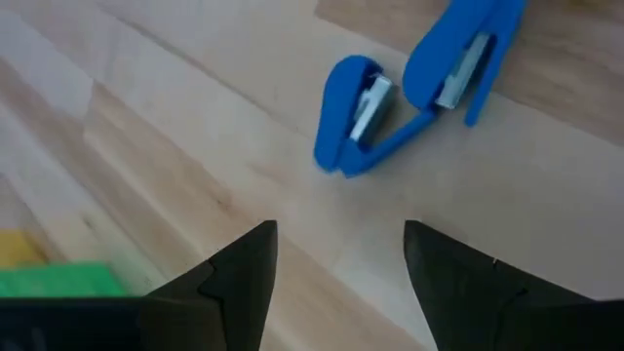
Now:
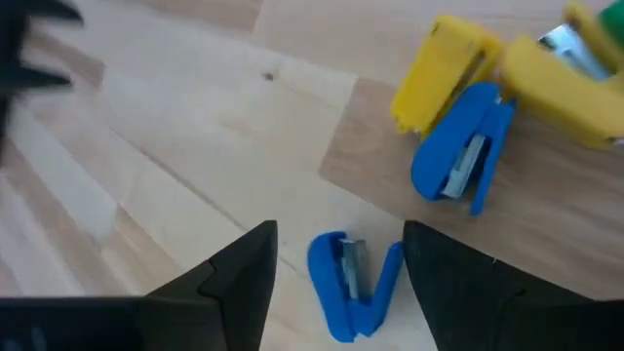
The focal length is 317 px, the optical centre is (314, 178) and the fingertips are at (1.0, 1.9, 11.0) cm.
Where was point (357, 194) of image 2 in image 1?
[360, 33]
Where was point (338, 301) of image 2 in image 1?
[337, 132]
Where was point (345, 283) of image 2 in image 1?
[354, 119]
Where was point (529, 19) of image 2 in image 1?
out of view
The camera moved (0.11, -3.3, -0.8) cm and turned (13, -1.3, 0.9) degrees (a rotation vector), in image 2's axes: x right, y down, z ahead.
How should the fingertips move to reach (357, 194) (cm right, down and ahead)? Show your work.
Match in image 1: (360, 33)
Lens distortion: small
Without the rotation = (360, 33) rotated by (-13, 1.3, -0.9) degrees = (362, 112)
Parallax in y = 112 - 194 = -82 px
Pixels from centre = 112 - 178 = -66 px
Depth = (focal length * move down - pixels from centre * move ahead) / parallax = (317 * (-3.3) - (-66) * (-0.8)) / (-82) = (-1046.1 - 52.8) / (-82) = -1098.9 / (-82) = 13.4 cm
Right of the camera = (x - centre x) * depth / focal length = (357 - 314) * 13.4 / 317 = 1.8 cm
Down from the camera = (y - centre y) * depth / focal length = (194 - 178) * 13.4 / 317 = 0.7 cm
From the fingertips = (right, down, depth) - fingertips = (1.8, 0.7, 13.4) - (1.0, 1.9, 11.0) = (0.8, -1.2, 2.4) cm
Between the fingers? no
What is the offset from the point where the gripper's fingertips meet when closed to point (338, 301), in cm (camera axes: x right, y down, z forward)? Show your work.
Match in image 1: (337, 132)
Lens distortion: small
Without the rotation = (337, 132) rotated by (-13, 1.3, -0.9) degrees = (344, 204)
Parallax in y = 204 - 301 = -97 px
Pixels from centre = 204 - 178 = 26 px
Depth = (focal length * move down - pixels from centre * move ahead) / parallax = (317 * (-3.3) - 26 * (-0.8)) / (-97) = (-1046.1 - (-20.8)) / (-97) = -1025.3 / (-97) = 10.6 cm
Right of the camera = (x - centre x) * depth / focal length = (338 - 314) * 10.6 / 317 = 0.8 cm
Down from the camera = (y - centre y) * depth / focal length = (301 - 178) * 10.6 / 317 = 4.1 cm
From the fingertips = (right, down, depth) - fingertips = (0.8, 4.1, 10.6) - (1.0, 1.9, 11.0) = (-0.2, 2.2, -0.4) cm
Between the fingers? no
